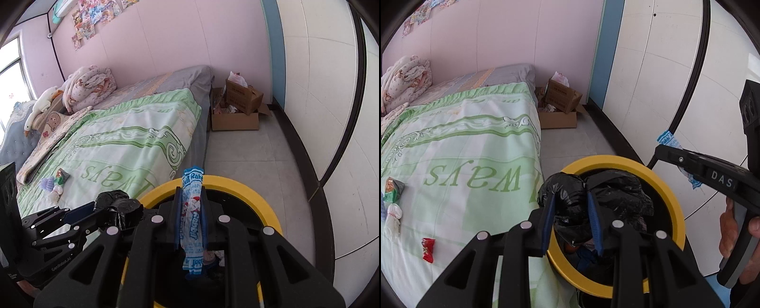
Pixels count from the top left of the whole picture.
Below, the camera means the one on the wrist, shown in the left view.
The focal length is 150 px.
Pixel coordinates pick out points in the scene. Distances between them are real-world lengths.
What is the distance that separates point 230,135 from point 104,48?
1825mm

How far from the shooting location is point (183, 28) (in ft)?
3.327

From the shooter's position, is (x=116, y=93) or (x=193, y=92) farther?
(x=116, y=93)

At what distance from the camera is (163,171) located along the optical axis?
363 millimetres

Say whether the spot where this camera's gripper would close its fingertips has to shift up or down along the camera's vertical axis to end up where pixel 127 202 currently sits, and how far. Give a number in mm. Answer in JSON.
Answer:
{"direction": "down", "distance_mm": 19}

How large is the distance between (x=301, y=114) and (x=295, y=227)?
0.664 m

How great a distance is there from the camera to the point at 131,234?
68 millimetres

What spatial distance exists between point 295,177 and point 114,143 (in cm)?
100.0

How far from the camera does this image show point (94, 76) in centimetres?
117.4

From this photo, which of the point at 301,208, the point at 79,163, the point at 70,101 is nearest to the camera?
the point at 79,163

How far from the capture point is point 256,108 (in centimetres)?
120.7

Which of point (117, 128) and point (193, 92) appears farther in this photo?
point (193, 92)

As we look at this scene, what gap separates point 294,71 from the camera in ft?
2.129

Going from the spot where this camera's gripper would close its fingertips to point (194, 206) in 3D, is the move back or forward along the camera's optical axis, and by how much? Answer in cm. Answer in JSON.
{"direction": "back", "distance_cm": 3.3}

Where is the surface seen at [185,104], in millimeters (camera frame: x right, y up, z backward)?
(-21, 209, -592)

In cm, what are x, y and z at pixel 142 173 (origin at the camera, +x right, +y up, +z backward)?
(-10.7, -4.3, -31.3)

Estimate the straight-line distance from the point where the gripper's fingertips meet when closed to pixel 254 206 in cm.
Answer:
14.4

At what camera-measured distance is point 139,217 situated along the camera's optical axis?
14.0cm

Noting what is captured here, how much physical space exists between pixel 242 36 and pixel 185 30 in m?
0.547

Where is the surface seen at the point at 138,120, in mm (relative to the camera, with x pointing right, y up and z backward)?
(-201, 128, -526)

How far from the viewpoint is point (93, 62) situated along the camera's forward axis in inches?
53.15

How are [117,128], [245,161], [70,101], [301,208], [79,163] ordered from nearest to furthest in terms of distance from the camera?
[79,163]
[117,128]
[301,208]
[245,161]
[70,101]

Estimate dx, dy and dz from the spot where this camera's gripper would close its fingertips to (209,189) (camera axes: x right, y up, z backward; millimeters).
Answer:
(35, -33, -143)

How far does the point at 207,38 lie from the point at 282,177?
134.2cm

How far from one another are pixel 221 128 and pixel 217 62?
26.33 inches

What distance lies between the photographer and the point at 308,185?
1.972ft

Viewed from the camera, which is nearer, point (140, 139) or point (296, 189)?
point (140, 139)
